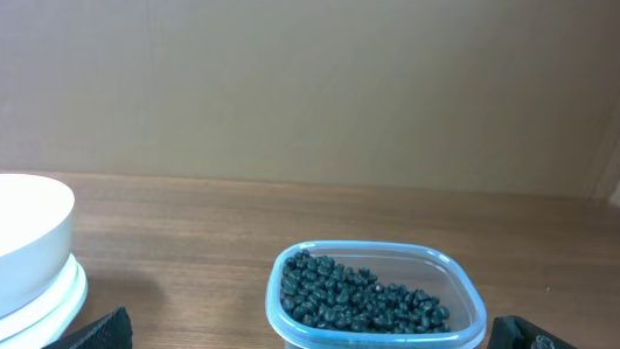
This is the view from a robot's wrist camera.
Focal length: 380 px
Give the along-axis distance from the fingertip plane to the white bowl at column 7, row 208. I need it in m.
Around 0.245 metres
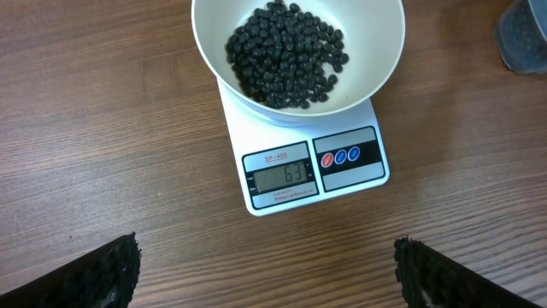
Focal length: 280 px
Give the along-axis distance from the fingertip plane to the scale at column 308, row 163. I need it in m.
Around 0.176 metres
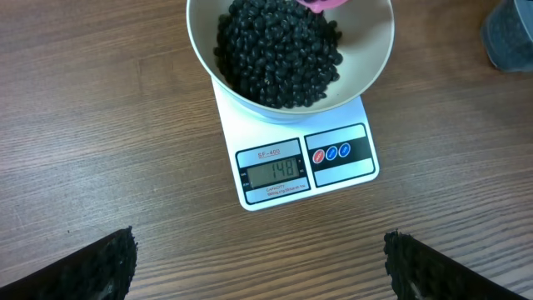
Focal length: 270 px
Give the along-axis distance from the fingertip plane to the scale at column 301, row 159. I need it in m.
Around 0.177 metres
